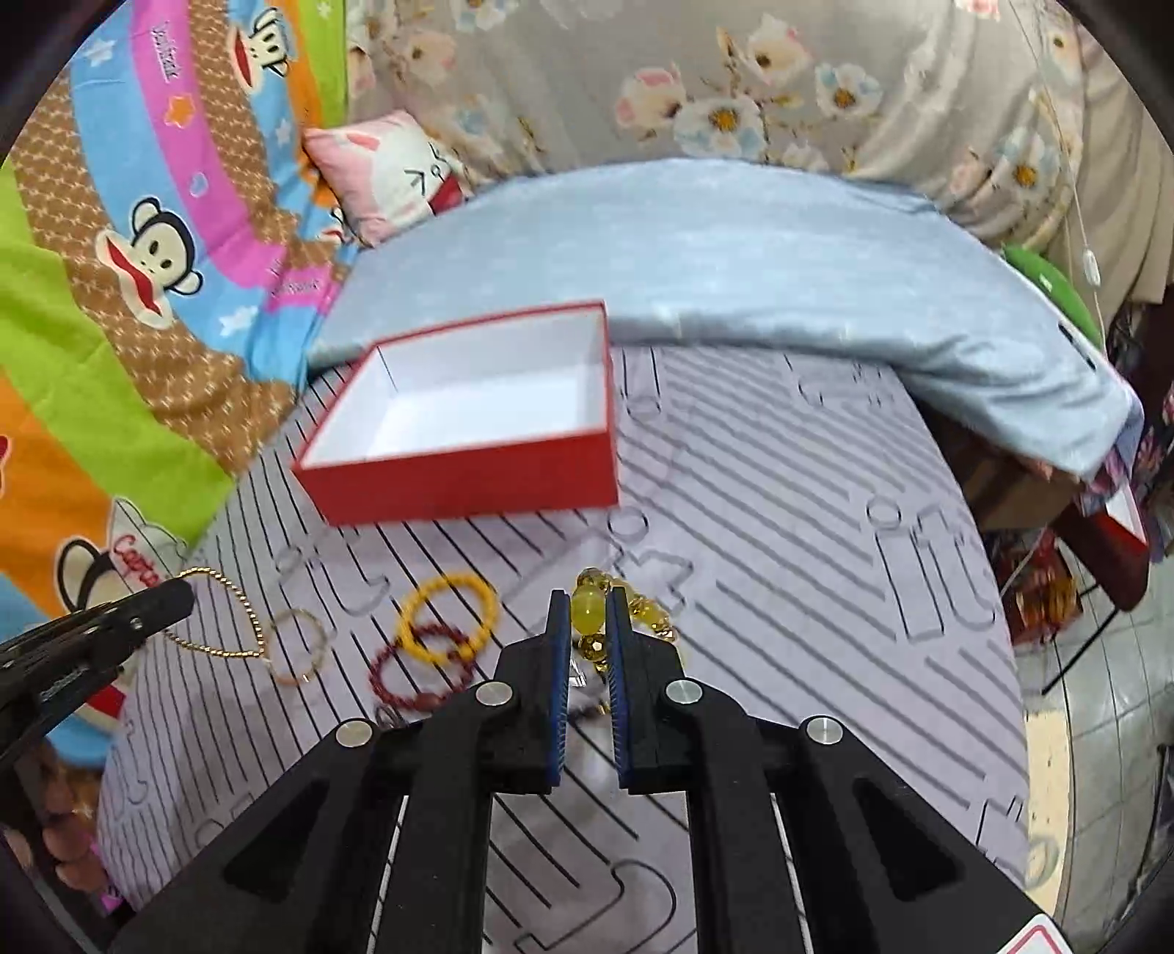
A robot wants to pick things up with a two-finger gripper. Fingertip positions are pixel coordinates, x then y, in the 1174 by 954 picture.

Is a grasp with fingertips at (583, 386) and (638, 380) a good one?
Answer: Yes

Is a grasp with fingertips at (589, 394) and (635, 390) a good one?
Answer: Yes

